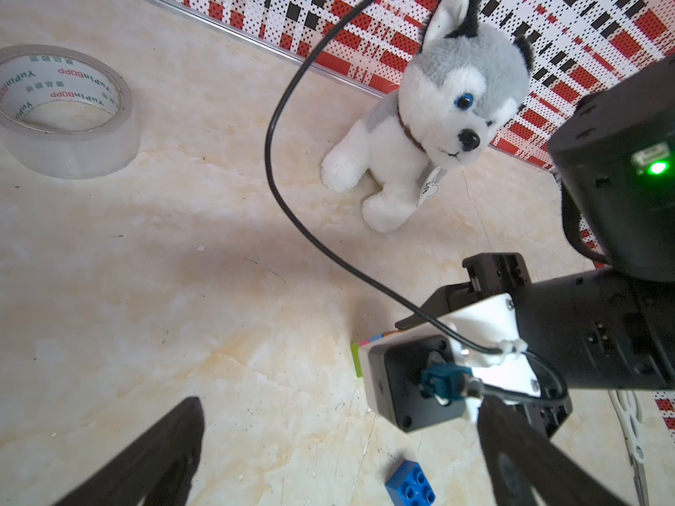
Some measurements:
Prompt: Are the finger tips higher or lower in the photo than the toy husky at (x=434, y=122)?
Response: In the photo, the finger tips appear lower than the toy husky at (x=434, y=122).

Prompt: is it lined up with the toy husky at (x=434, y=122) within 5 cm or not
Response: no

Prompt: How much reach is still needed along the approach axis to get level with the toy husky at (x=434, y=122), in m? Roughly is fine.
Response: Around 0.22 m to go.

